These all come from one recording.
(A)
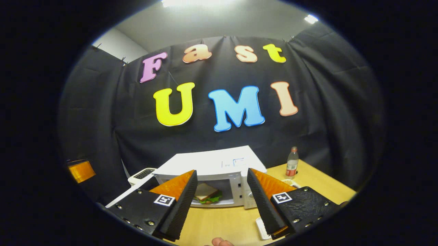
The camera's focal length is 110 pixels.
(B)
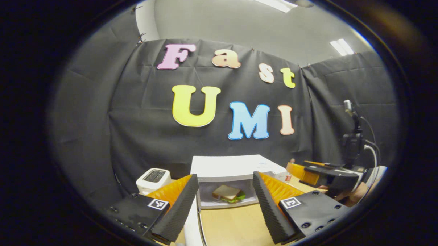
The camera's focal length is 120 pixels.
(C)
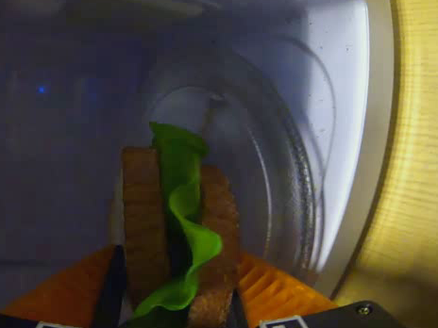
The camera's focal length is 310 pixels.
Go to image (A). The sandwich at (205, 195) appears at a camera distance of 37.4 cm.
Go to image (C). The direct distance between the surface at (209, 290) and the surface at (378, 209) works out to 12.5 cm.
